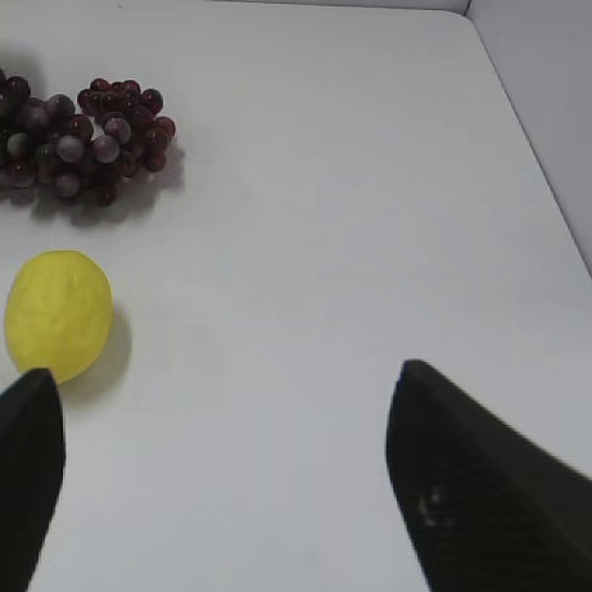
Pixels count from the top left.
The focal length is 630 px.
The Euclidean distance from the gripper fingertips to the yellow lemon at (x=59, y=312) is 0.23 m.
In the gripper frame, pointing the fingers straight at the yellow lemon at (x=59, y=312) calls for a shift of 0.09 m to the left and 0.08 m down.
